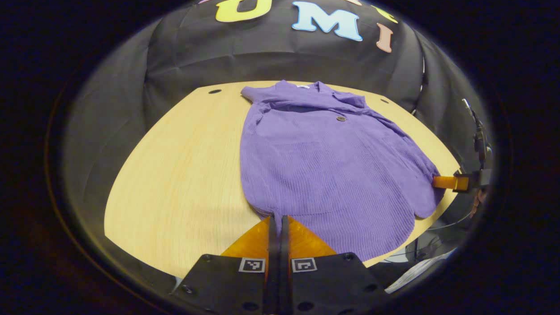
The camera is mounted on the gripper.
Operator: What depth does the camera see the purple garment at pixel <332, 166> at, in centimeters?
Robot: about 20.9 centimeters
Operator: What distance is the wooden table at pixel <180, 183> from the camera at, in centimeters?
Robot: about 18.0 centimeters
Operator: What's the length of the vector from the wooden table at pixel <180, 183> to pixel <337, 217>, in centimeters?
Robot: about 22.7 centimeters
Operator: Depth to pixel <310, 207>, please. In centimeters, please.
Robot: about 15.7 centimeters
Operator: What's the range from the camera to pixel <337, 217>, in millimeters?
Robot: about 146 millimeters
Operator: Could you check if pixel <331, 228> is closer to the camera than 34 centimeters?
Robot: yes
